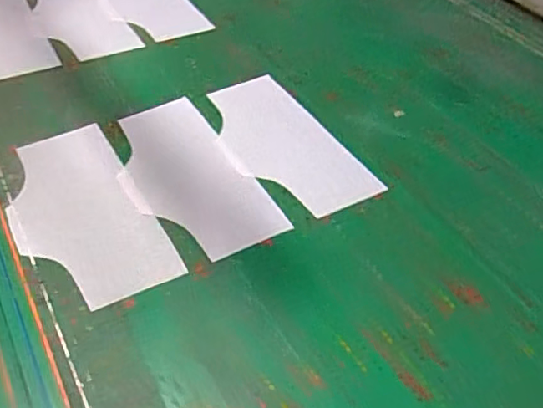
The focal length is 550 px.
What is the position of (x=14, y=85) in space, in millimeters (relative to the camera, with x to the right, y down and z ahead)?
(-433, -199, 927)

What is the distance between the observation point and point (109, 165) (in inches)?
31.01

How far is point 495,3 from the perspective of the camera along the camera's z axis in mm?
1203

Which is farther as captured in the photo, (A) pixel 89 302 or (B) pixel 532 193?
(B) pixel 532 193

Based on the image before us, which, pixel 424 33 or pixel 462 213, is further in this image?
pixel 424 33

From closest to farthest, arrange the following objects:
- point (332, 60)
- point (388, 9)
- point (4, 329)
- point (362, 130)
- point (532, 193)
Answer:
point (4, 329) → point (532, 193) → point (362, 130) → point (332, 60) → point (388, 9)

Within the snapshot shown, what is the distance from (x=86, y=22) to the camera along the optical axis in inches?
42.12

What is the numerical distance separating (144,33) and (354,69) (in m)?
0.406

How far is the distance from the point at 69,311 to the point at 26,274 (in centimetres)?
8.5

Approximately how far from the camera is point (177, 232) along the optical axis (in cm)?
70.9

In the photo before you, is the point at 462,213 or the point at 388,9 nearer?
the point at 462,213

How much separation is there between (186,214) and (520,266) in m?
0.431

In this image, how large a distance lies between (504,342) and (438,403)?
110mm

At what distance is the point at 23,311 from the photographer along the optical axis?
24.89 inches

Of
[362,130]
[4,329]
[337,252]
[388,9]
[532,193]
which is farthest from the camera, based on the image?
[388,9]

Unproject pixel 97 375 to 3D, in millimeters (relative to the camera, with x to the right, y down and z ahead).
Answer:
(-184, 181, 580)

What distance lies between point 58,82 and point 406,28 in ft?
2.222

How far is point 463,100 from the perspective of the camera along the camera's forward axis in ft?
3.040

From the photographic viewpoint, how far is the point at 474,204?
0.756 metres

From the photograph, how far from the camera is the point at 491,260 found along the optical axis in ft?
2.270

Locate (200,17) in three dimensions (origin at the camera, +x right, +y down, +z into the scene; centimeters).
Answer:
(-14.2, -36.9, 109.0)

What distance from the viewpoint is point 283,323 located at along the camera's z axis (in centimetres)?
62.5

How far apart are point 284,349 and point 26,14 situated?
874 millimetres
